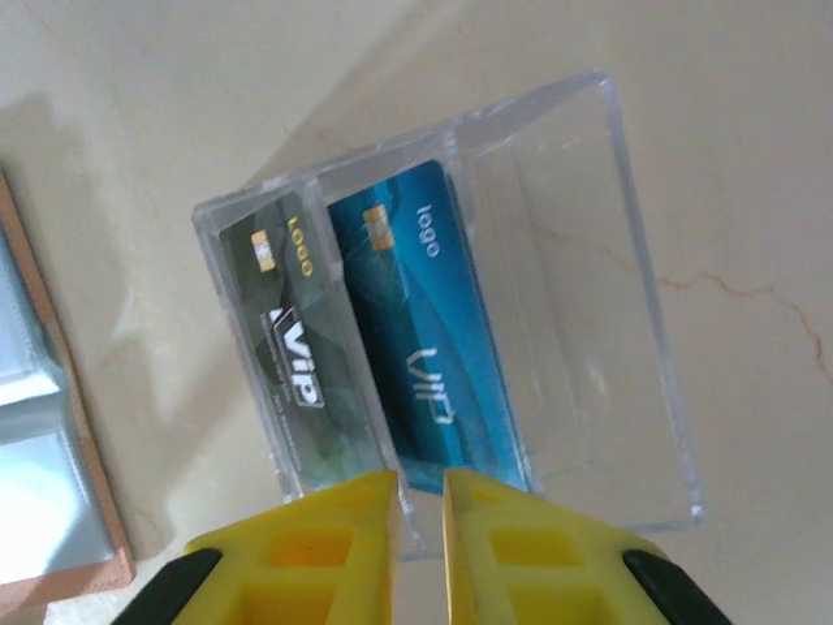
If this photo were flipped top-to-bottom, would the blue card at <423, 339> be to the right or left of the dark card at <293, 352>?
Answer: right
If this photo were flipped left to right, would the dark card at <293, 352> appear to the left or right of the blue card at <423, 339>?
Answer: right
